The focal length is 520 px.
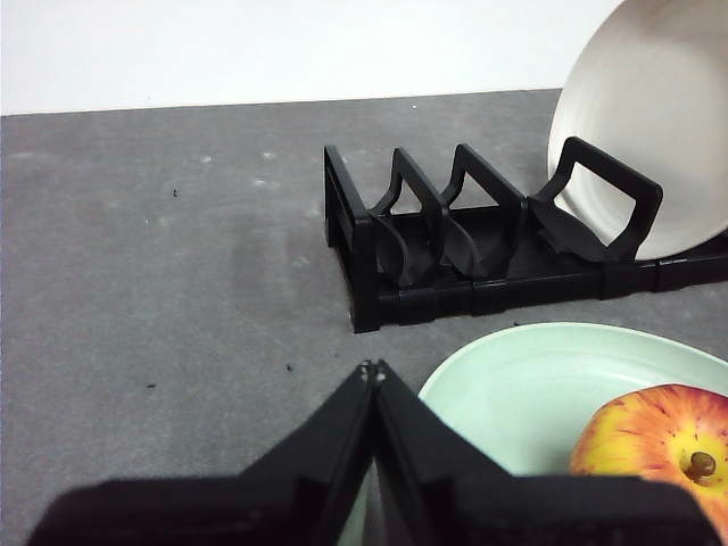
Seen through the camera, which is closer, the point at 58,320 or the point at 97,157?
the point at 58,320

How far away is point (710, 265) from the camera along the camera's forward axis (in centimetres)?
35.9

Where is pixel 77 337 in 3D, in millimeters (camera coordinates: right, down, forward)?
(-174, 37, 307)

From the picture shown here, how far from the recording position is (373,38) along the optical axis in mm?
711

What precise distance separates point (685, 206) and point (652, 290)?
0.06m

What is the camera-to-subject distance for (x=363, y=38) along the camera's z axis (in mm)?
708

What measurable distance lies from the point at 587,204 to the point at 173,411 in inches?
12.76

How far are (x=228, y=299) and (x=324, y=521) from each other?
283 mm

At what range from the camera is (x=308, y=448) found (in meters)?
0.09

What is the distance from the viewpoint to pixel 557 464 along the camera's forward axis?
240 millimetres

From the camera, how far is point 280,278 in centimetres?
36.3

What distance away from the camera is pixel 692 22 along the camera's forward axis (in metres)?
0.35

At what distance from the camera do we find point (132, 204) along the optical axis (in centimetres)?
45.0

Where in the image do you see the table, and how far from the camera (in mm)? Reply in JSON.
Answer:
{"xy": [171, 284], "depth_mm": 352}

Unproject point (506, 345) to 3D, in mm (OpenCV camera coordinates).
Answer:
(72, 38, 278)

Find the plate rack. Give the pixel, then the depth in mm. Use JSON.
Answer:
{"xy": [455, 245], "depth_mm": 366}

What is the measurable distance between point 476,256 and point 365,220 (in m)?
0.10

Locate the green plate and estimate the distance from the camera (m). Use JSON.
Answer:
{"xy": [535, 387], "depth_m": 0.274}

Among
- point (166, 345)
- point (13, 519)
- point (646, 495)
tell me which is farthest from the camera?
point (166, 345)
